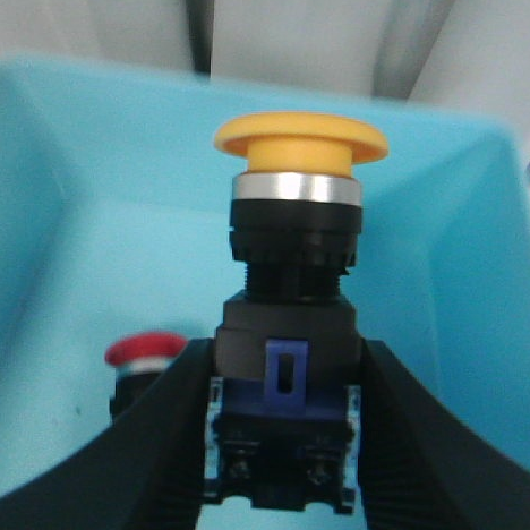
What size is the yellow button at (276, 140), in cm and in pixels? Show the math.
Physical span ~ 3.7 cm
Opposite edges: (215, 137), (387, 148)
Span in the image = sqrt((387 - 215)**2 + (148 - 137)**2) = 172 px
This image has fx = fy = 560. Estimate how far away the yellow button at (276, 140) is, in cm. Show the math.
Distance = focal length * physical span / span in the image = 560 * 3.7 / 172 = 12.0 cm
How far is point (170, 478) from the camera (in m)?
0.066
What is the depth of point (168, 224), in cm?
32.4
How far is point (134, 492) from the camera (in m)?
0.063
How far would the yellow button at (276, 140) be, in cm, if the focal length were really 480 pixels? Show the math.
Distance = focal length * physical span / span in the image = 480 * 3.7 / 172 = 10.3 cm
